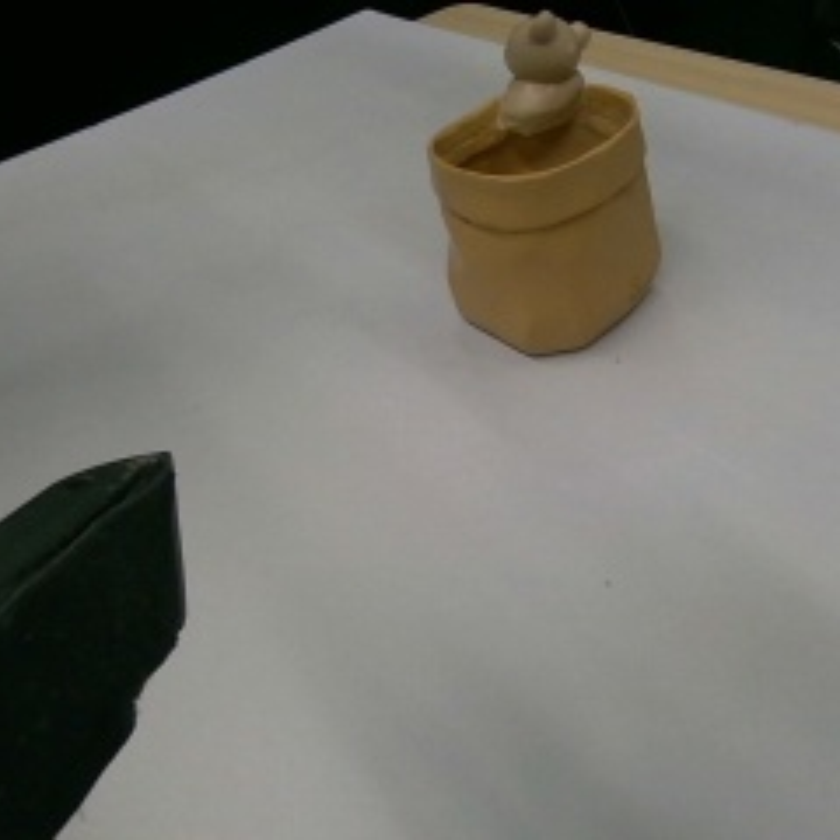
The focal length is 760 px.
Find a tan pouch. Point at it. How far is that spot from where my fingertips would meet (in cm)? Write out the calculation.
Where the fingertips would meet: at (535, 464), depth ≈ 11.2 cm
Tan pouch: at (544, 194), depth ≈ 24.5 cm
Ahead = object depth - fingertip depth = 24.5 - 11.2 = 13.3 cm
Right of the fingertips ≈ 1.3 cm
Down from the fingertips ≈ -7.9 cm
Total distance = sqrt(ahead^2 + right^2 + down^2) = sqrt(13.3^2 + 1.3^2 + (-7.9)^2) = 15.5 cm
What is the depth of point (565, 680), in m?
0.204
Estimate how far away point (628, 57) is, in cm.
53.7
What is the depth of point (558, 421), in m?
0.271
